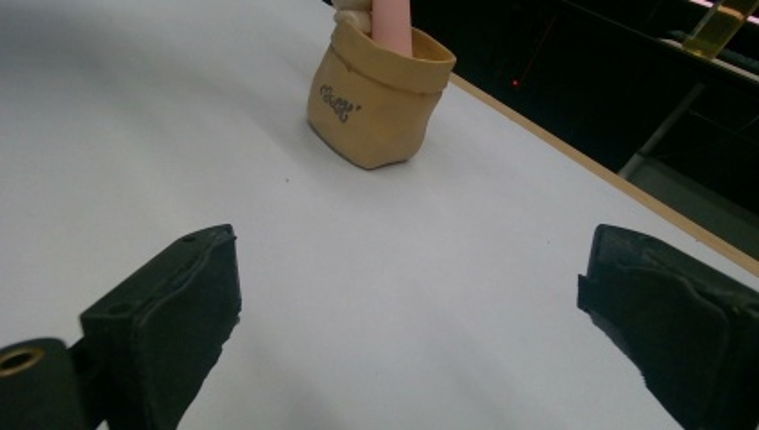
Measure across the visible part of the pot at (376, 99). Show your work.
Actual size ≈ 7.8 cm
Edge pixels: (320, 65), (432, 112)
Size in pixels = √((432 − 320)² + (112 − 65)²) = 121 px
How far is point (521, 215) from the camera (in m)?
0.273
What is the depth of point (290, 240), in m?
0.187
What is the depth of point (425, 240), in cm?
21.8
